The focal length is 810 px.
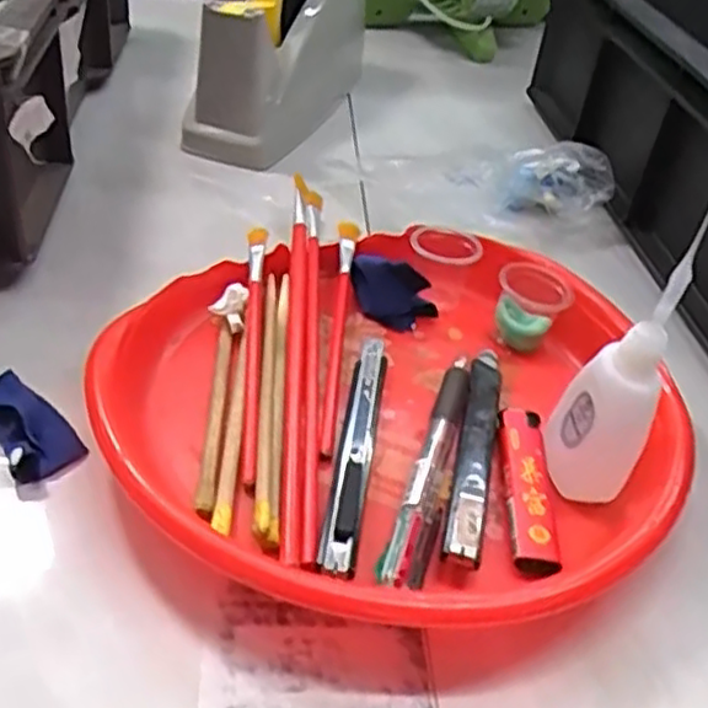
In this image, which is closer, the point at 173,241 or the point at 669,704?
the point at 669,704

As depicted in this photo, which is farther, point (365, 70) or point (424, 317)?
point (365, 70)

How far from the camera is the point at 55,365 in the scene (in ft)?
1.247

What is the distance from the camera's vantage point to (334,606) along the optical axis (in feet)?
0.892

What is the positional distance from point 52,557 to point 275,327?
0.152 metres

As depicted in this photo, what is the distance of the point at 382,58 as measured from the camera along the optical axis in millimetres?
735

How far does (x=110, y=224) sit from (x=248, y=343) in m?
0.149

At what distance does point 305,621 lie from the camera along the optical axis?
297mm

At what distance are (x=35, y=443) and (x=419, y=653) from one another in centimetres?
17.5

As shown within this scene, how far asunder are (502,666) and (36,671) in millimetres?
162

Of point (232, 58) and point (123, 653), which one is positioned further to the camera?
point (232, 58)

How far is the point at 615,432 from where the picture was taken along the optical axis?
1.091ft

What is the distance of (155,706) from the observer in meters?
0.268

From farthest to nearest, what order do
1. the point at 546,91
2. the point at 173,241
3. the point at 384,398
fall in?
the point at 546,91
the point at 173,241
the point at 384,398

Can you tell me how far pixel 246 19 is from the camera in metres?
0.510

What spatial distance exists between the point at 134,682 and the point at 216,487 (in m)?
0.082

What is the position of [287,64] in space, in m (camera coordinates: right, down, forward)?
(-0.046, -0.201, 0.553)

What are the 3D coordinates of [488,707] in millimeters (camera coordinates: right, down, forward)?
(46, 121, 283)

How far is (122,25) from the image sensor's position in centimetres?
71.1

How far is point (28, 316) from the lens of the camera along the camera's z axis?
0.408m

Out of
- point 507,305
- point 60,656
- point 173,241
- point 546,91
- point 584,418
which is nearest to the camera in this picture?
point 60,656

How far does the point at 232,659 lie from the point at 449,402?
0.146 metres

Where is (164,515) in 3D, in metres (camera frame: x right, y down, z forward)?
(-0.068, 0.058, 0.288)
